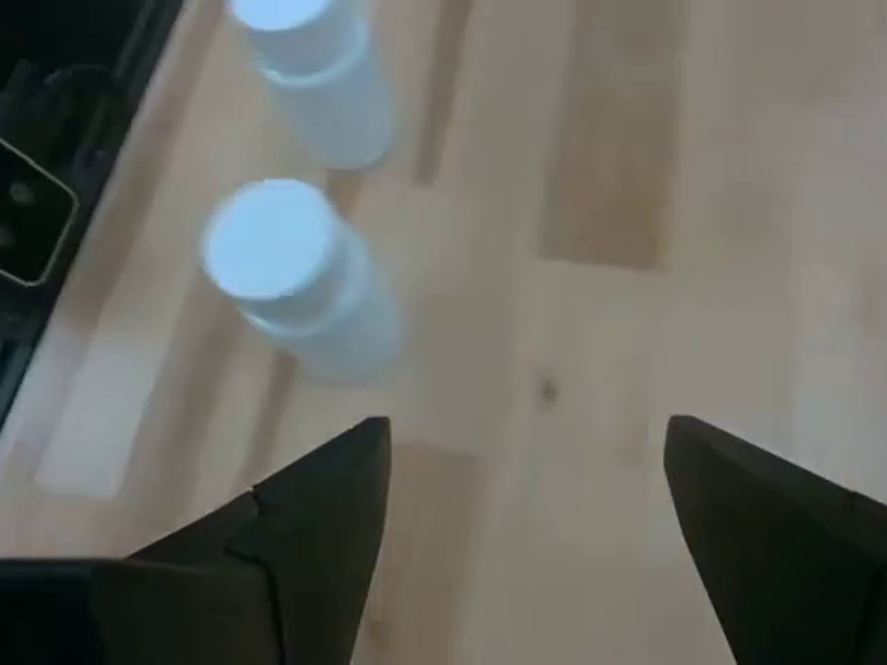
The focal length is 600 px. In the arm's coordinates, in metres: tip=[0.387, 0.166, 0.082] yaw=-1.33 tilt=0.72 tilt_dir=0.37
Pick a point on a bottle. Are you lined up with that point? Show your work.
Bottle: at (309, 36)
Where the gripper would land if it went straight down: (536, 490)
Gap right in the picture ~ -0.064 m
Gap up in the picture ~ 0.129 m
Picture right, in the arm's axes = (cos(yaw), sin(yaw)) = (cos(-1.33), sin(-1.33)) = (0.238, -0.971)
Picture up, in the arm's axes = (-sin(yaw), cos(yaw)) = (0.971, 0.238)
Move = gap right * picture right + gap up * picture up = -0.064 * (0.238, -0.971) + 0.129 * (0.971, 0.238) = (0.110, 0.093) m
New position = tip + move = (0.387, 0.166) + (0.110, 0.093) = (0.497, 0.259) m
Distance to move = sqrt(0.110**2 + 0.093**2) = 0.144 m
Lined up (within 0.02 m)? 0.144 >= 0.02, so no
